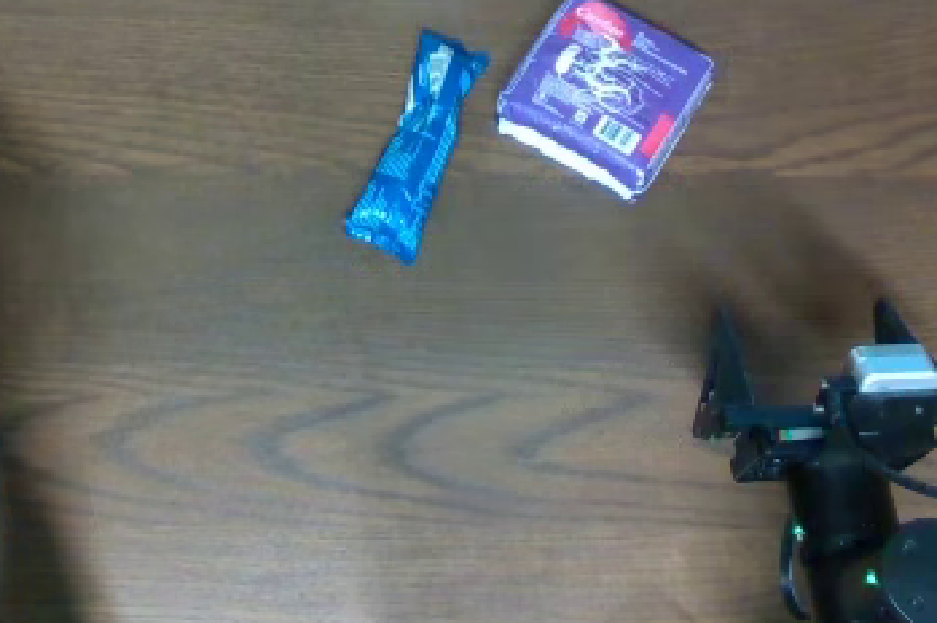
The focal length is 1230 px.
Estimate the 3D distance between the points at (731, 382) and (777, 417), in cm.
3.2
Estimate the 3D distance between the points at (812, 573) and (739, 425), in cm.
8.9
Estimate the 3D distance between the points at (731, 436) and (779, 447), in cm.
4.2
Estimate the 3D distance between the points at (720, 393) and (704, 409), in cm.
5.0
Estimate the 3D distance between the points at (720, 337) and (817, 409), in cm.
7.1
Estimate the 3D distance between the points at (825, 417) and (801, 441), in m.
0.021
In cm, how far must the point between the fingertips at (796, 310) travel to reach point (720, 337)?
5.9
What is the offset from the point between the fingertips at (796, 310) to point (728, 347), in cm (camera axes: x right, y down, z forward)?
-5.1, 2.1, -3.0
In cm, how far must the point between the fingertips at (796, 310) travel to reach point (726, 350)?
6.6
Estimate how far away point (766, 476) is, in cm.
74.0
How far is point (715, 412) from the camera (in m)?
0.707
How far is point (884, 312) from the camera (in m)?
0.748
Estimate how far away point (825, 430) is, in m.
0.694
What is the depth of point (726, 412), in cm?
70.0
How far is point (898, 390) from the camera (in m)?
0.756
